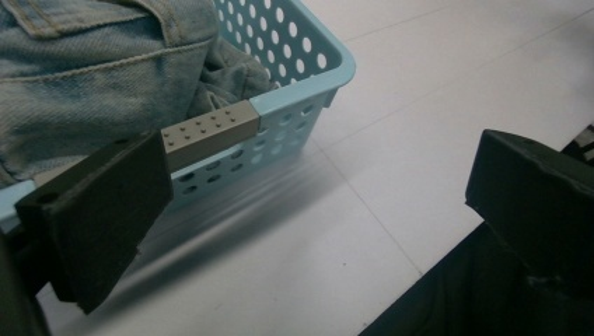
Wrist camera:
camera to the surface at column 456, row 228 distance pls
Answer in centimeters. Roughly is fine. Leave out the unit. 21
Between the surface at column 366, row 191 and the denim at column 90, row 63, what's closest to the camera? denim at column 90, row 63
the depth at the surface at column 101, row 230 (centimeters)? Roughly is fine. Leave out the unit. 6
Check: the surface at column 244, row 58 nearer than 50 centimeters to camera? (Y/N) Y
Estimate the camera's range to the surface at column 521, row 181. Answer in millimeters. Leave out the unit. 70
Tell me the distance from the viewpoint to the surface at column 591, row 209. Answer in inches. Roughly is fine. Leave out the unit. 2
